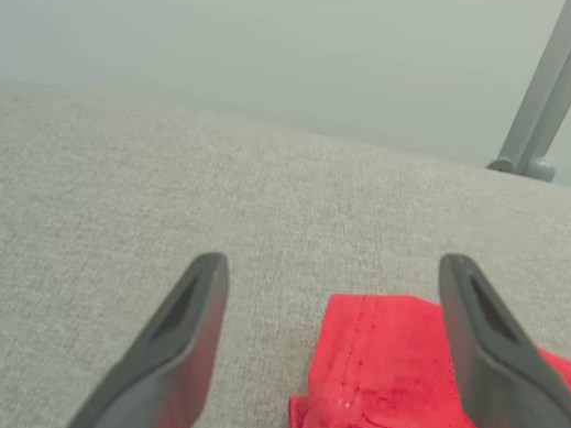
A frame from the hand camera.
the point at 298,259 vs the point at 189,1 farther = point at 189,1
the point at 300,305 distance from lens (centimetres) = 23.7
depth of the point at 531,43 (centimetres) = 62.3
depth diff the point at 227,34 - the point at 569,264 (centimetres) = 36.4
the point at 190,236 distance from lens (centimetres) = 26.7
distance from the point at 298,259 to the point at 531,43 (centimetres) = 50.8
